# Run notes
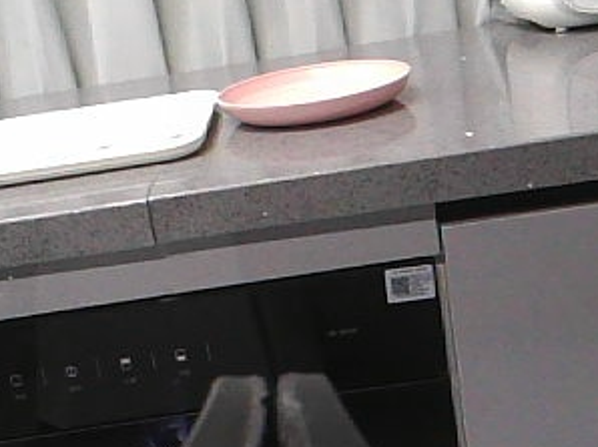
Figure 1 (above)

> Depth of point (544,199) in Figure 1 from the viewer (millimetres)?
807 millimetres
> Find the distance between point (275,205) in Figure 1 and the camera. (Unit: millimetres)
797 millimetres
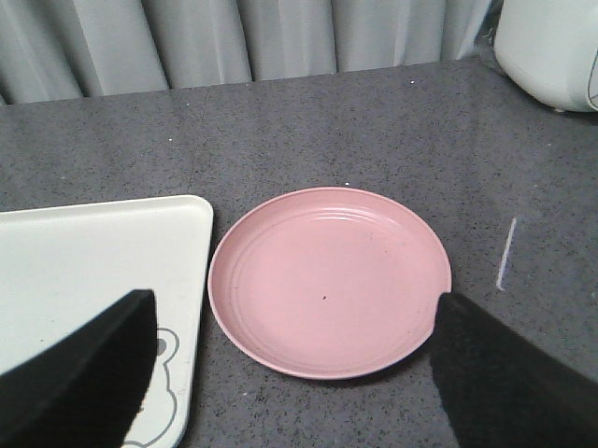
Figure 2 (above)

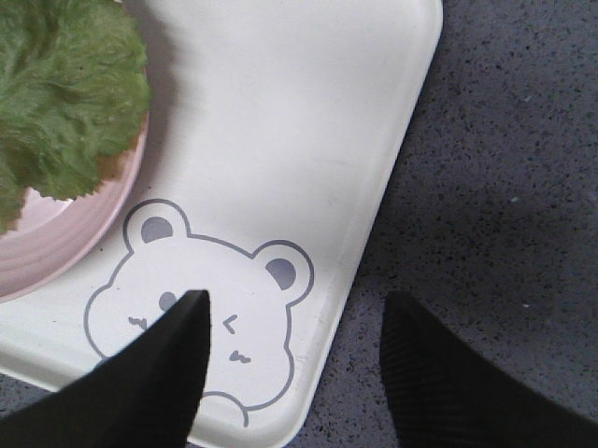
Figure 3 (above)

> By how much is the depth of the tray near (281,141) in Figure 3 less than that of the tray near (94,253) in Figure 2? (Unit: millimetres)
209 millimetres
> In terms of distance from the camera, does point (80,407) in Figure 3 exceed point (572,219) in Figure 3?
no
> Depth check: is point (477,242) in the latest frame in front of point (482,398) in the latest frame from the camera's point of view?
no
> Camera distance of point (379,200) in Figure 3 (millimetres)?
235 millimetres
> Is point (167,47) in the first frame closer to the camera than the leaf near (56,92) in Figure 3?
no
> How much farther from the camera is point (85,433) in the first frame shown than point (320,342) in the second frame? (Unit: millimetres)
511 millimetres
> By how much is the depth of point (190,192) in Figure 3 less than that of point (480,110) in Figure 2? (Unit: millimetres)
351 millimetres
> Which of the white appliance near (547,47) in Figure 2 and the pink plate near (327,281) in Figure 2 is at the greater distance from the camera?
the white appliance
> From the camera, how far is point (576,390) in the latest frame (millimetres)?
240 millimetres
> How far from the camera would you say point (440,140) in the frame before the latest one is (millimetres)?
560 millimetres
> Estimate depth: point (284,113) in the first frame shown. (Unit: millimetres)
946 millimetres
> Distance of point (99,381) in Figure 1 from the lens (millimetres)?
851 millimetres
